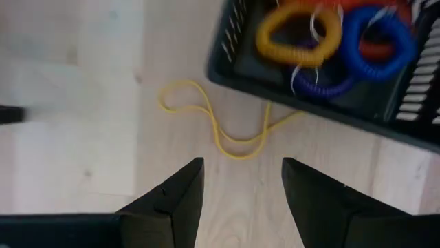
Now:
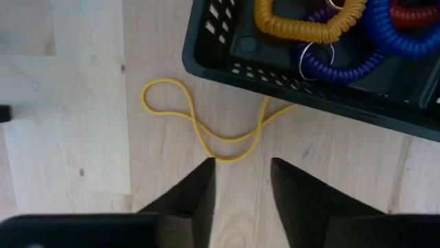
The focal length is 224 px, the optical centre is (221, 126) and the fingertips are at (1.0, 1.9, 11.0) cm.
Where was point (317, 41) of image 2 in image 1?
[305, 65]
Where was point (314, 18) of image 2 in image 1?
[303, 46]
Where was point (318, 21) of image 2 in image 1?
[306, 47]
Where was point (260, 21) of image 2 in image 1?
[261, 46]
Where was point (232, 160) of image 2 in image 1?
[241, 158]
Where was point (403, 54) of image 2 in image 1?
[369, 78]
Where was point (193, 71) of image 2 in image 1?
[212, 78]
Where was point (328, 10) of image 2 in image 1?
[313, 42]
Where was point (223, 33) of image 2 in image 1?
[231, 53]
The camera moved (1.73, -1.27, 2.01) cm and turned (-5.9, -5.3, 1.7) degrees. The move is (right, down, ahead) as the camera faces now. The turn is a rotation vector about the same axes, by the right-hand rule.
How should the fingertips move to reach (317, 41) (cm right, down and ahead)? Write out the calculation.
Match in image 1: (305, 65)
Lens distortion: small
Corrected for the turn = (305, 65) rotated by (5.9, 5.3, -1.7) degrees = (331, 33)
Disparity in x = 331 - 317 = 14 px
Pixels from centre = 331 - 221 = 110 px
Depth = (focal length × move right - pixels from centre × move ahead) / disparity = (224 × 1.73 - 110 × 2.01) / 14 = (387.52 - 221.1) / 14 = 166.42 / 14 = 11.9 cm
Right of the camera = (x - centre x) × depth / focal length = (317 - 221) × 11.9 / 224 = 5.1 cm
Down from the camera = (y - centre y) × depth / focal length = (41 - 126) × 11.9 / 224 = -4.5 cm
Offset = (right, down, depth) - fingertips = (5.1, -4.5, 11.9) - (1.0, 1.9, 11.0) = (4.1, -6.4, 0.9) cm
Would the fingertips close on that exact spot? no
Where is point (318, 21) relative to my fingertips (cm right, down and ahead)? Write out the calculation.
Match in image 1: (306, 47)
Lens distortion: small
Corrected for the turn = (306, 47) rotated by (5.9, 5.3, -1.7) degrees = (332, 13)
Disparity in x = 332 - 318 = 14 px
Pixels from centre = 332 - 221 = 111 px
Depth = (focal length × move right - pixels from centre × move ahead) / disparity = (224 × 1.73 - 111 × 2.01) / 14 = (387.52 - 223.11) / 14 = 164.41 / 14 = 11.7 cm
Right of the camera = (x - centre x) × depth / focal length = (318 - 221) × 11.7 / 224 = 5.1 cm
Down from the camera = (y - centre y) × depth / focal length = (21 - 126) × 11.7 / 224 = -5.5 cm
Offset = (right, down, depth) - fingertips = (5.1, -5.5, 11.7) - (1.0, 1.9, 11.0) = (4.1, -7.4, 0.7) cm
Would the fingertips close on that exact spot? no
